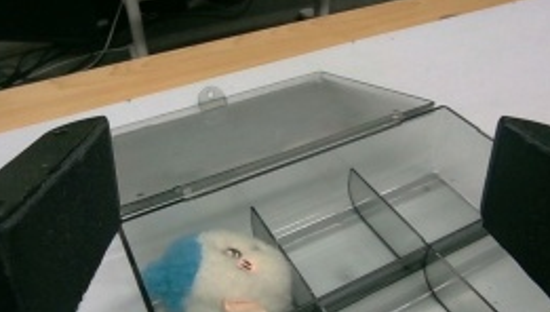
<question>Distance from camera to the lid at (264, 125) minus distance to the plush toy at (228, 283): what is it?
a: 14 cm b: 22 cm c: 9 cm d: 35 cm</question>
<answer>a: 14 cm</answer>
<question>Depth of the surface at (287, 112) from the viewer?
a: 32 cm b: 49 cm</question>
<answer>a: 32 cm</answer>
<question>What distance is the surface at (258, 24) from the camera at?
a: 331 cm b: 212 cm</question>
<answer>b: 212 cm</answer>
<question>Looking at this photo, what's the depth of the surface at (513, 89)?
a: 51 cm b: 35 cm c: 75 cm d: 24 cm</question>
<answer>b: 35 cm</answer>
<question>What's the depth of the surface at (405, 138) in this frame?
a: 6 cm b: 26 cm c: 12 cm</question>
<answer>b: 26 cm</answer>
